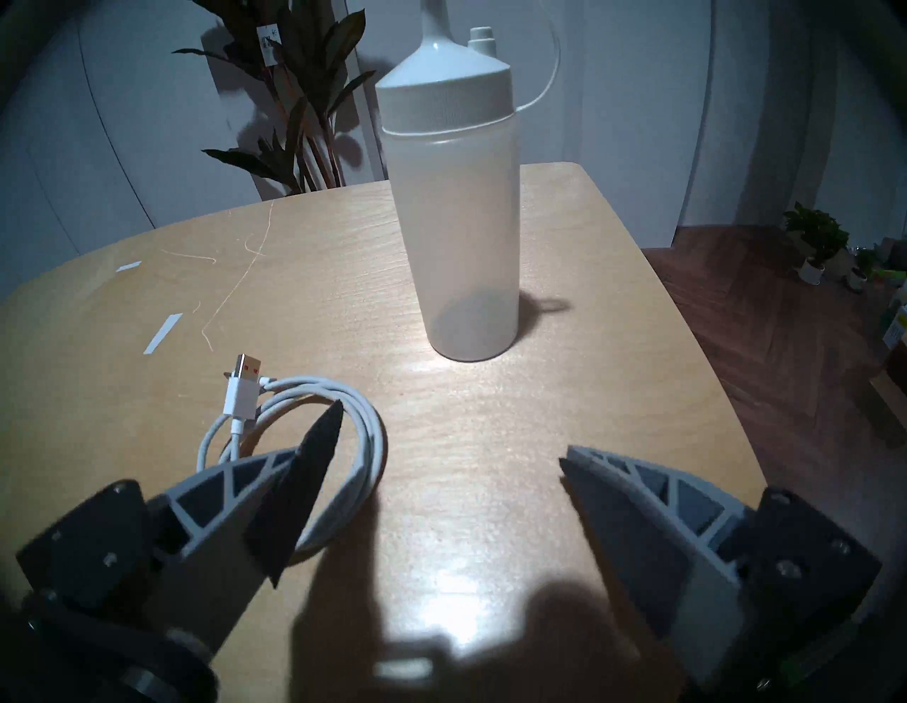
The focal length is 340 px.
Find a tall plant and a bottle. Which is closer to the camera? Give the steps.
Tall plant: at (313, 55), depth: about 94.8 cm
Bottle: at (445, 103), depth: about 9.5 cm
Comparison: 9.5 < 94.8
Closer to the camera: bottle
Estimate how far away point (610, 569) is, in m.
0.11
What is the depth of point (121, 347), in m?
0.24
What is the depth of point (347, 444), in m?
0.16
